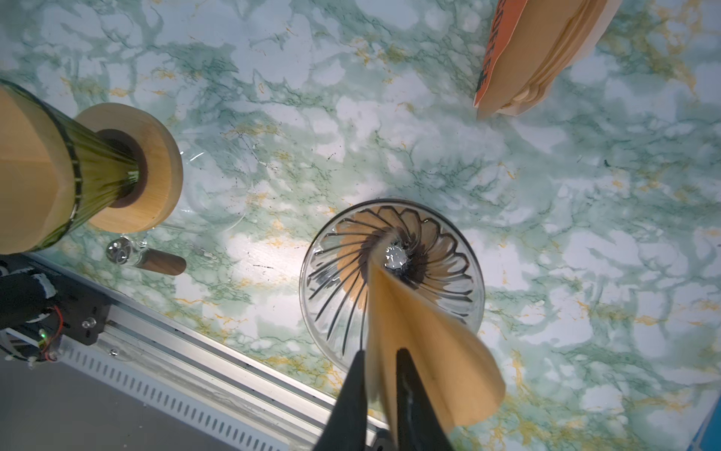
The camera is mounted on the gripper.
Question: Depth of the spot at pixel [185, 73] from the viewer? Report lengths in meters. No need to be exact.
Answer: 0.32 meters.

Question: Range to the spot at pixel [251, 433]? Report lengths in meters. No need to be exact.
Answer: 0.35 meters.

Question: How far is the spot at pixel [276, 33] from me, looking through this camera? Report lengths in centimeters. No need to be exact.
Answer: 31 centimeters.

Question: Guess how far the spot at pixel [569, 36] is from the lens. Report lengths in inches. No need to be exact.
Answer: 9 inches.

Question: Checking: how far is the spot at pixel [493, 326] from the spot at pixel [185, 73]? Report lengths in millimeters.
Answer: 494 millimeters.

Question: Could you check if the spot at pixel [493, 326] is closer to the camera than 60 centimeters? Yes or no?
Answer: Yes.

